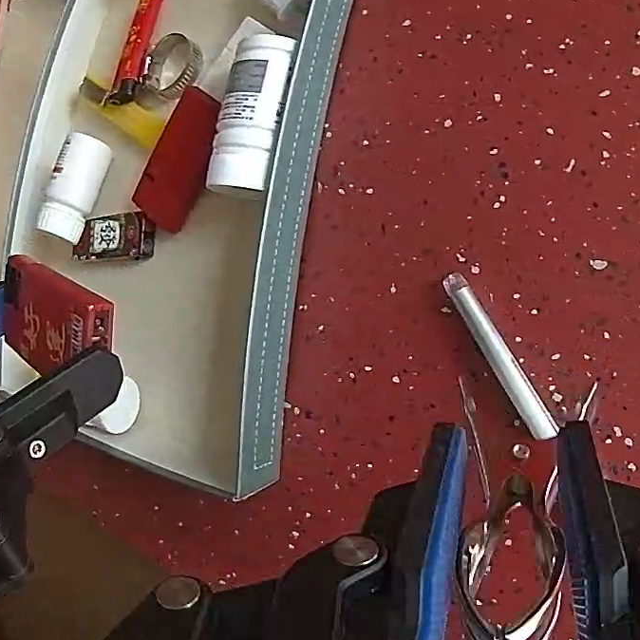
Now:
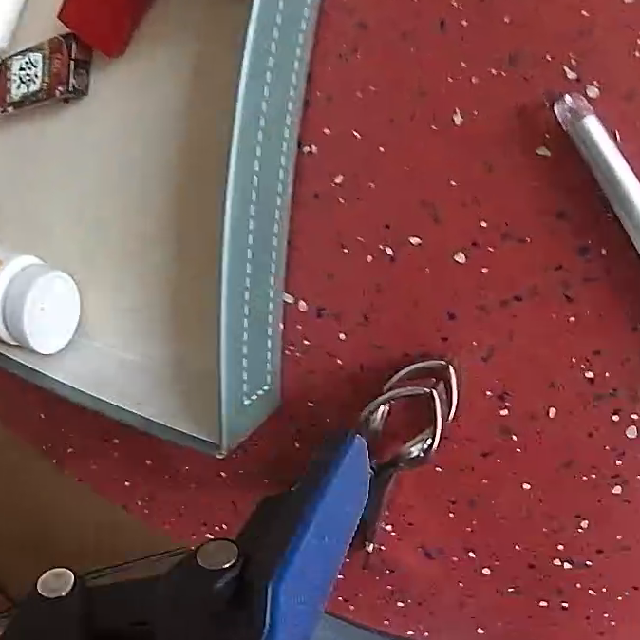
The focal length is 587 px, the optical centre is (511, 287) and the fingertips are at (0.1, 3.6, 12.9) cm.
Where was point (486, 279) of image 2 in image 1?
[411, 394]
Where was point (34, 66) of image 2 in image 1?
[113, 231]
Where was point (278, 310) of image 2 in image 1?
[280, 412]
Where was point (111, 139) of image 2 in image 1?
[169, 291]
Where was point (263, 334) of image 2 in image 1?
[269, 425]
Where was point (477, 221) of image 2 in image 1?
[405, 356]
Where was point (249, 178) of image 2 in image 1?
[262, 323]
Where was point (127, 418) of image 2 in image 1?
[170, 475]
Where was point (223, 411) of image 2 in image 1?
[239, 472]
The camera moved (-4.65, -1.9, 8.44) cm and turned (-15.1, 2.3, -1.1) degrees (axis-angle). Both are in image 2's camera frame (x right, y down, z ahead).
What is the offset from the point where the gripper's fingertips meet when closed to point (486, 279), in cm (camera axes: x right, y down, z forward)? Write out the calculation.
In image 1: (411, 394)
Lens distortion: small
Corrected for the turn = (411, 394) rotated by (15.1, -2.3, 1.1) degrees = (387, 236)
Disparity in x = 387 - 486 = -99 px
Pixels from centre = 387 - 511 = -124 px
Depth = (focal length * move right - pixels from centre * move ahead) / disparity = (587 * (-4.65) - (-124) * 8.44) / (-99) = (-2729.55 - (-1046.56)) / (-99) = -1682.99 / (-99) = 17.0 cm
Right of the camera = (x - centre x) * depth / focal length = (486 - 511) * 17.0 / 587 = -0.7 cm
Down from the camera = (y - centre y) * depth / focal length = (279 - 287) * 17.0 / 587 = -0.2 cm
From the fingertips = (right, down, depth) - fingertips = (-0.7, -0.2, 17.0) - (0.1, 3.6, 12.9) = (-0.8, -3.8, 4.1) cm
If I closed now, would that point be between the fingertips? no
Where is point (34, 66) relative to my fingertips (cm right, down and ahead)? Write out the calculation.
In image 1: (113, 231)
Lens distortion: too large to triangulate
Depth ~ 15.4 cm
Right of the camera ~ -17.9 cm
Down from the camera ~ -8.3 cm
From the fingertips = (right, down, depth) - fingertips = (-17.9, -8.3, 15.4) - (0.1, 3.6, 12.9) = (-18.0, -11.9, 2.5) cm
If I closed now, would that point be between the fingertips? no
